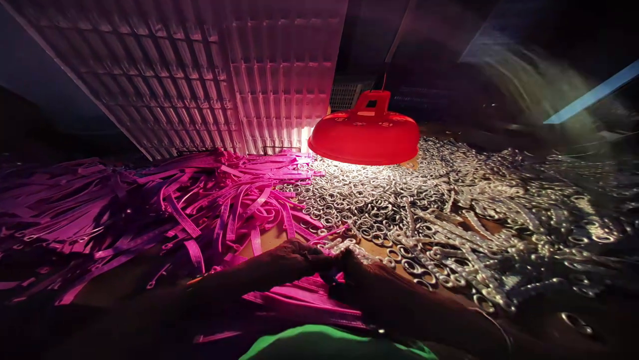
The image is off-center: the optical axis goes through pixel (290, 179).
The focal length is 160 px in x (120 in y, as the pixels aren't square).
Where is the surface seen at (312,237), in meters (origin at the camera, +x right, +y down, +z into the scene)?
(0.054, 0.193, 0.387)

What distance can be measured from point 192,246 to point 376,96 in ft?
1.94

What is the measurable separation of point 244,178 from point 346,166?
34.3cm

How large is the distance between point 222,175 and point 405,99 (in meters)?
2.66

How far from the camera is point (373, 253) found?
0.36 metres

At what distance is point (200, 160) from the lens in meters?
0.58

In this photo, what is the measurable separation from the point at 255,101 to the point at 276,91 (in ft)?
0.24

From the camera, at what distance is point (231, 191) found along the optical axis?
0.45m

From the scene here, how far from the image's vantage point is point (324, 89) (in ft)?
1.45

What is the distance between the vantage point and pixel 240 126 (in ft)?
1.75

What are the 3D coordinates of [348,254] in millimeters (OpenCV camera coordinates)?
(75, 131, 203)

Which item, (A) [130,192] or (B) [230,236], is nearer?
(B) [230,236]

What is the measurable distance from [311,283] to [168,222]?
404 mm

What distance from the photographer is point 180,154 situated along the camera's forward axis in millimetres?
607

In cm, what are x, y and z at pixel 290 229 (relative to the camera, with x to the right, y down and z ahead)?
(-0.1, 17.5, 40.6)

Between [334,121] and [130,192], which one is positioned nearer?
[334,121]

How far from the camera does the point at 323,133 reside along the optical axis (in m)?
0.36

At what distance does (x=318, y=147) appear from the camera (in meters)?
0.38

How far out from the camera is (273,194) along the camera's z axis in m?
0.49

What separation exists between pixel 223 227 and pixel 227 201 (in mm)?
91

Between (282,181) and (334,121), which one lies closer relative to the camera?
(334,121)
